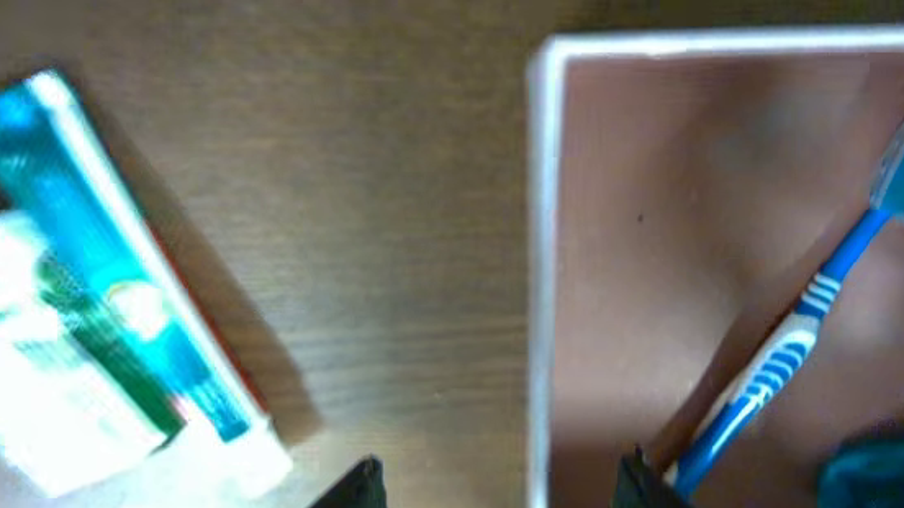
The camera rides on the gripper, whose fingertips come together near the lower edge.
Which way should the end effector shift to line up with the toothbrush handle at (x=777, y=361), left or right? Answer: Right
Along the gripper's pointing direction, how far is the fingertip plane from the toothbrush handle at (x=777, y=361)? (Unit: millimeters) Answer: 84mm
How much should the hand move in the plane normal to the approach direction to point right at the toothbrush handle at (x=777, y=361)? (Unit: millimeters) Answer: 96mm right, then 28mm down
